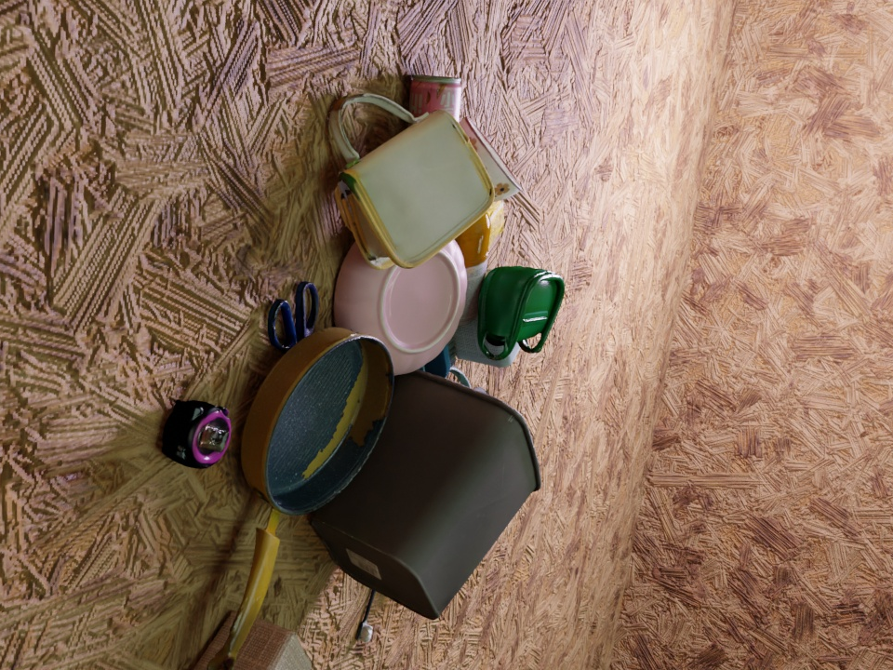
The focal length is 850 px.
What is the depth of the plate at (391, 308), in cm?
96.0
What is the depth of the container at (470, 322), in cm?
119.4
